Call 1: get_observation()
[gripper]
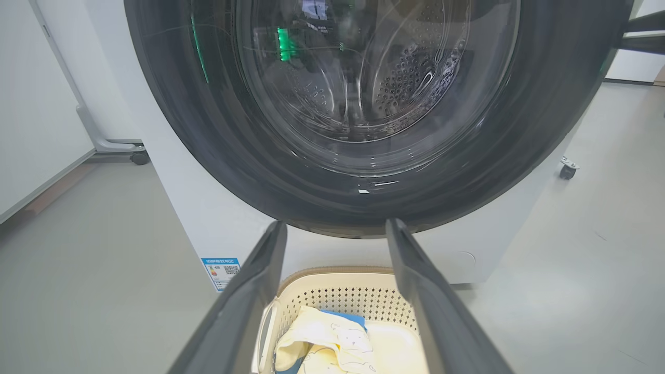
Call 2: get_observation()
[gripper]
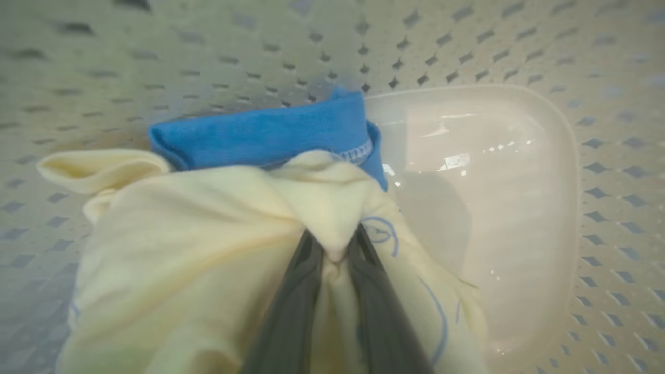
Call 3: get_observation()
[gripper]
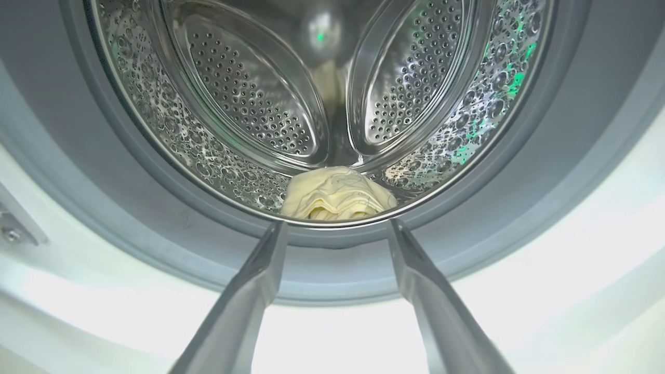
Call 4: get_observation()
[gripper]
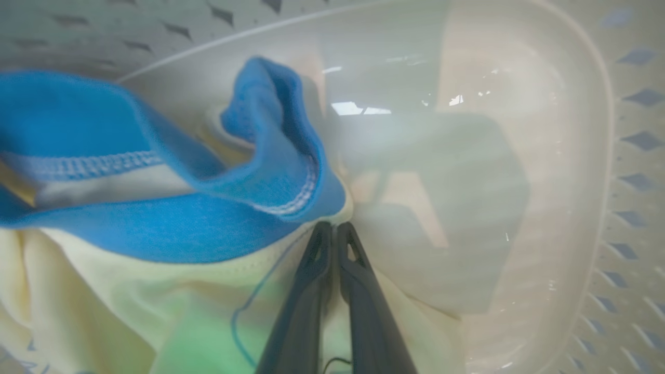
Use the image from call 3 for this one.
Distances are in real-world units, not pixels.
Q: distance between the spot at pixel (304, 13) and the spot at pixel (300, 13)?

Close to 6 mm.

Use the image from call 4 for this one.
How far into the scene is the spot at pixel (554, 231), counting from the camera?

Maybe 133 mm.

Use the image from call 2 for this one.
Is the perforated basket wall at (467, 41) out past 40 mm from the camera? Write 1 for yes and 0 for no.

1

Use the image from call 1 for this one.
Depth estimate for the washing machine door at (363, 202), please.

The camera is 365 mm from the washing machine door at (363, 202).

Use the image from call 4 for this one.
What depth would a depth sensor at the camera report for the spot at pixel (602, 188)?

The spot at pixel (602, 188) sits about 120 mm away.

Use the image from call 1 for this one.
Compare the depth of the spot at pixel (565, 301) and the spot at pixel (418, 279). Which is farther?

That's the spot at pixel (565, 301).

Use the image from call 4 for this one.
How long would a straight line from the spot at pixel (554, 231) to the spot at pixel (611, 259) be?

Around 29 mm.

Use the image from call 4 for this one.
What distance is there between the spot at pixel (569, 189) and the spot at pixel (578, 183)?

5 mm

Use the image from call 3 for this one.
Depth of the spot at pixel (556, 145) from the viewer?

155 mm, roughly.

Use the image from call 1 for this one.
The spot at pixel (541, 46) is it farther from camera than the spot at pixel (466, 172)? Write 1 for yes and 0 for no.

0

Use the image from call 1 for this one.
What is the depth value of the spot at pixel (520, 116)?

294 mm from the camera.

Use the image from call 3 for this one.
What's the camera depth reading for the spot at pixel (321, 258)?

The depth is 221 mm.

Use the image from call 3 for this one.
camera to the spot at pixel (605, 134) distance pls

That's 128 mm.

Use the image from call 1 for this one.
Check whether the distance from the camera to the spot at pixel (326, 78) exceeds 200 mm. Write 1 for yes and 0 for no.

1

